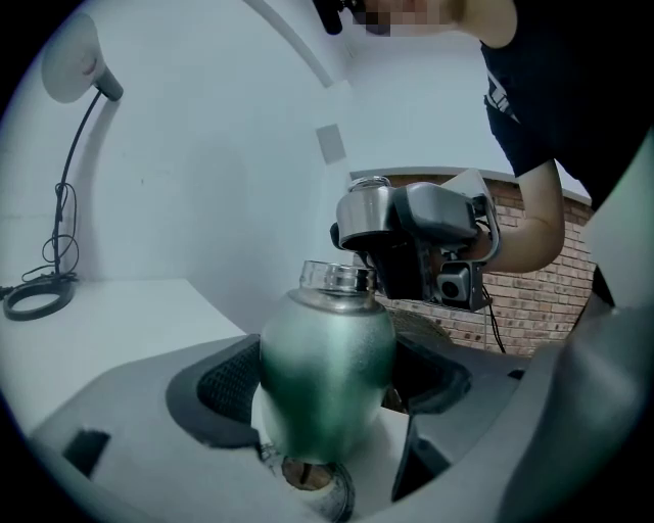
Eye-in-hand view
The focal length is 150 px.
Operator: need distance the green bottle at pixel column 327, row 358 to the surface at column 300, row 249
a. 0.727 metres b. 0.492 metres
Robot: a
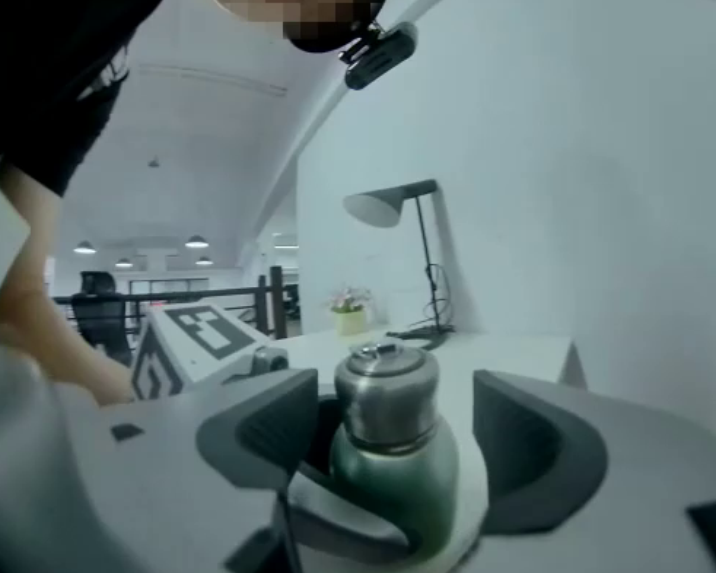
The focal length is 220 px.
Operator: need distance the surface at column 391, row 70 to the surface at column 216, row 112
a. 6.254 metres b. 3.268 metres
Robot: b
